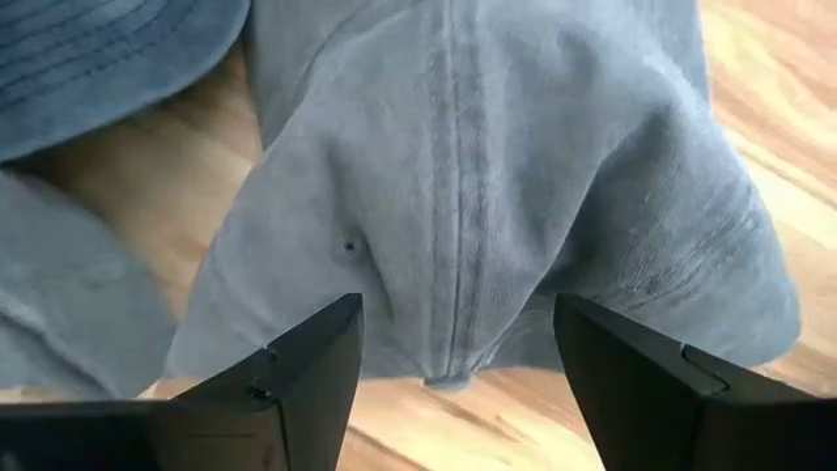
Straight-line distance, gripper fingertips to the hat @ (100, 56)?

146 mm

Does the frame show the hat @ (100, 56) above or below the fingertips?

above

